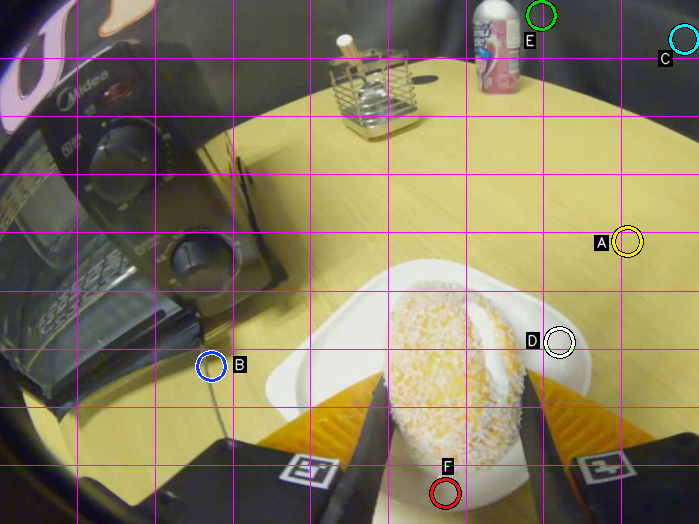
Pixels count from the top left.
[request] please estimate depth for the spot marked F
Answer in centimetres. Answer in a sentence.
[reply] Looking through the camera, the spot marked F is about 10.6 cm away.
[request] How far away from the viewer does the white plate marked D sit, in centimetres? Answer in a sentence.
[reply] Judging by eye, the white plate marked D is 13.3 cm from the camera.
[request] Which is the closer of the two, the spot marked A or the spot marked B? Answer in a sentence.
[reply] When the spot marked A and the spot marked B are compared by distance to the camera, the closer is the spot marked A.
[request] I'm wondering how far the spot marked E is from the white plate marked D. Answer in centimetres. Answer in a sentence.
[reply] The estimated distance from the spot marked E to the white plate marked D is 88.9 cm.
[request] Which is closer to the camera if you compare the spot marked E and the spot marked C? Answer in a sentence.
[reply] In the depth comparison of the spot marked E and the spot marked C, the closer one is the spot marked C.
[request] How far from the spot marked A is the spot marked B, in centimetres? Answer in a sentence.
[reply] The straight-line distance between the spot marked B and the spot marked A is 29.6 cm.
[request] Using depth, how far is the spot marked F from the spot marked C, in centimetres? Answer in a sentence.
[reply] The straight-line distance between the spot marked F and the spot marked C is 86.8 cm.
